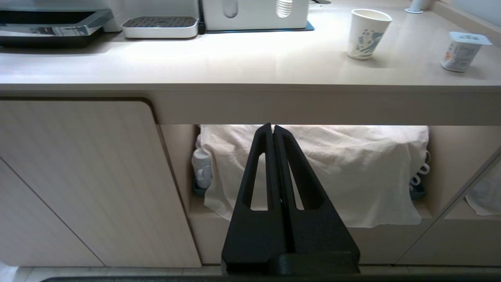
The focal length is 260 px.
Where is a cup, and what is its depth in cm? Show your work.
Pixel: (371, 20)
Edges: (349, 33), (382, 36)
Size in the image = √((382 − 349)² + (36 − 33)²) = 33 px
Actual size ≈ 6.5 cm
Distance from the camera = focal length × actual size / size in the image = 260 × 6.5 / 33 = 51.2 cm
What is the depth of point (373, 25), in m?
0.51
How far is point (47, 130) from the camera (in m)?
0.56
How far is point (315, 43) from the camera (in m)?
0.63
